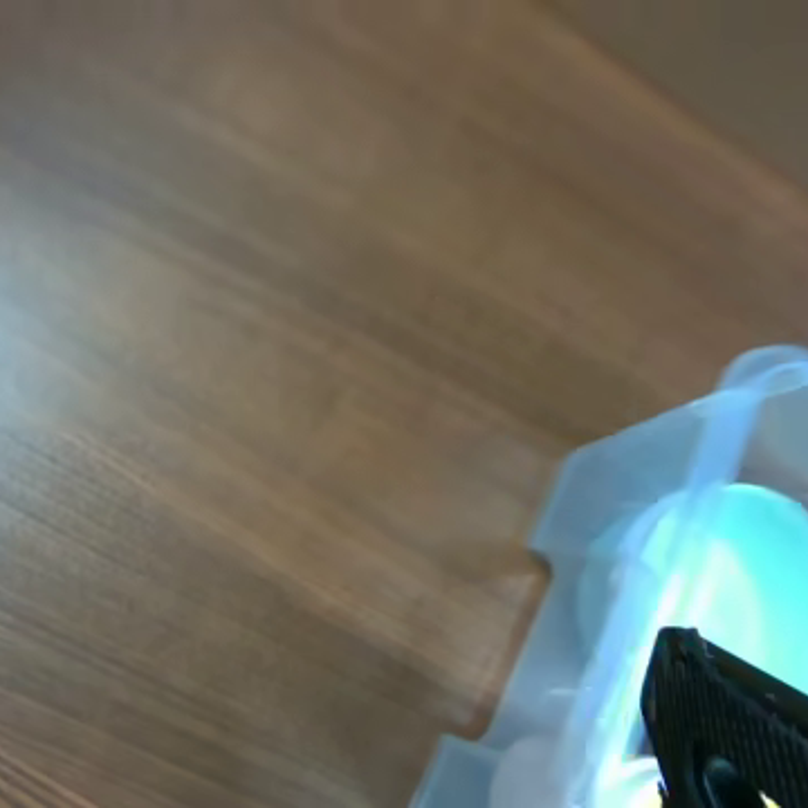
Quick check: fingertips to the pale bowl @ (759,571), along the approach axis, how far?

Roughly 220 mm ahead of the tips.

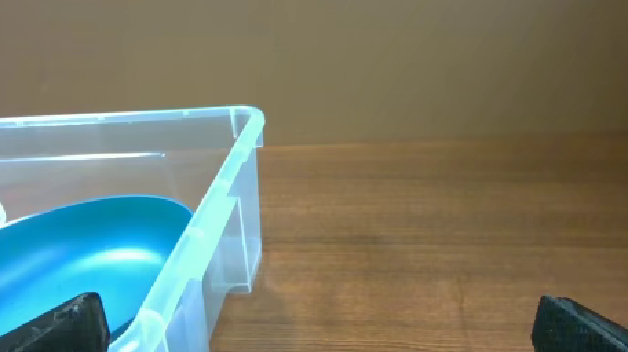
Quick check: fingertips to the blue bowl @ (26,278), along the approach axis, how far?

Roughly 205 mm ahead of the tips.

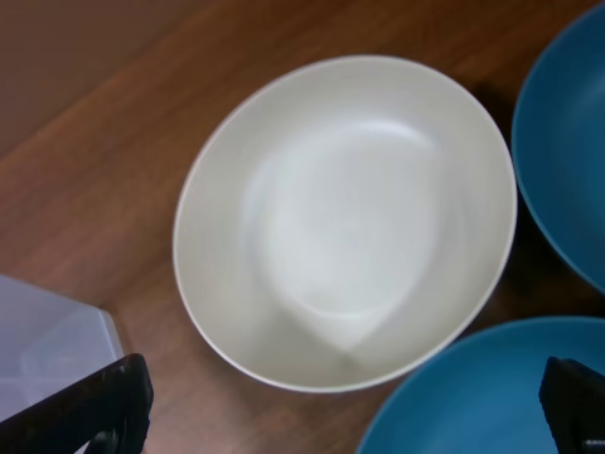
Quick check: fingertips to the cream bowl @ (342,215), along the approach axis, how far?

Roughly 186 mm ahead of the tips.

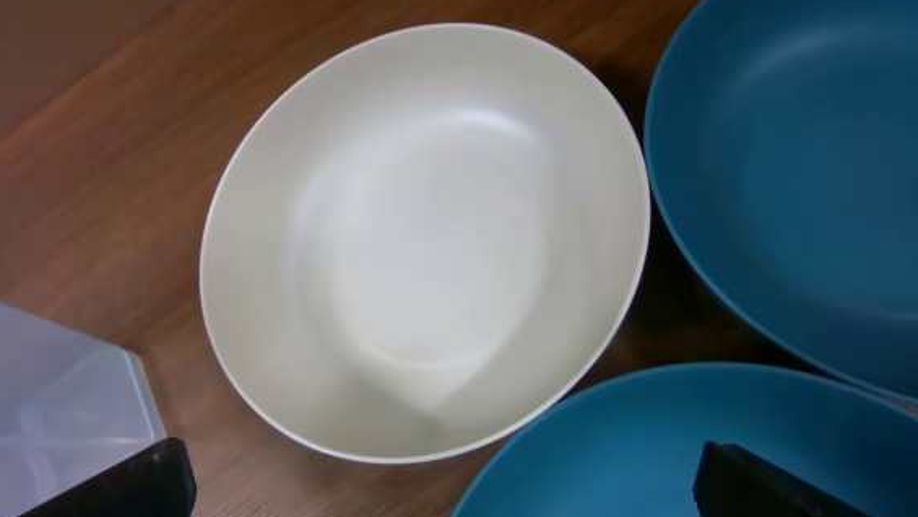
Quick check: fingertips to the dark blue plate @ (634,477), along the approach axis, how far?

Roughly 83 mm ahead of the tips.

